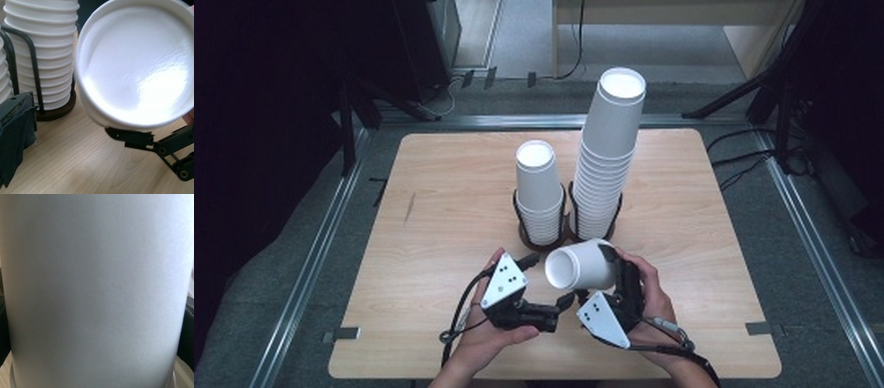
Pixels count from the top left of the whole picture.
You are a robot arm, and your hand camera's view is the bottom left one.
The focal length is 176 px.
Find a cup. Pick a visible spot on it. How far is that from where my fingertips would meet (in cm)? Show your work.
Where the fingertips would meet: at (88, 304), depth ~ 11.2 cm
Cup: at (98, 275), depth ~ 4.7 cm
Ahead = object depth - fingertip depth = 4.7 - 11.2 = -6.5 cm
Right of the fingertips ~ -0.3 cm
Down from the fingertips ~ -1.3 cm
Distance = sqrt(ahead**2 + right**2 + down**2) = sqrt((-6.5)**2 + (-0.3)**2 + (-1.3)**2) = 6.6 cm
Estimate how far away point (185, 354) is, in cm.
7.5
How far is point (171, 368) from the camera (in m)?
0.07
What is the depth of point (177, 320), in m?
0.06
